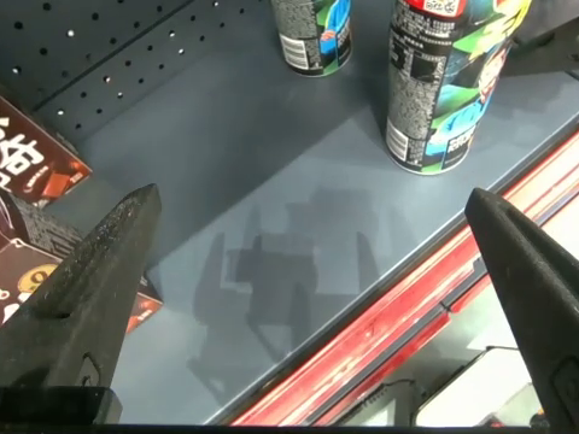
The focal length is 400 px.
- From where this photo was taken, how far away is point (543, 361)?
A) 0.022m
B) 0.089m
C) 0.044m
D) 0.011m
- B)
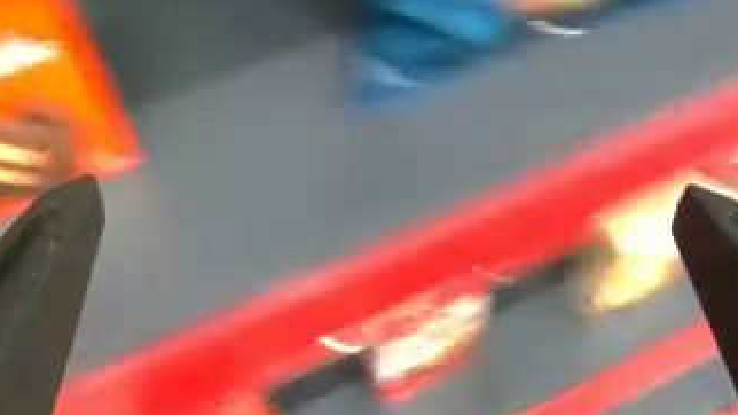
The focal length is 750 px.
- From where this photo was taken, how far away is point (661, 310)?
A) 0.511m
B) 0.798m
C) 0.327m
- B)
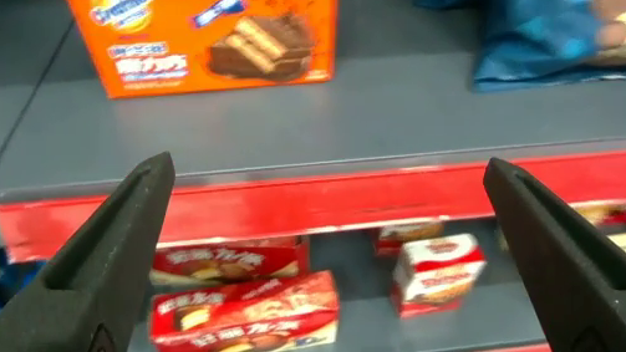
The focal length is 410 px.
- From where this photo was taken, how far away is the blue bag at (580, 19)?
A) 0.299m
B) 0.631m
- A)
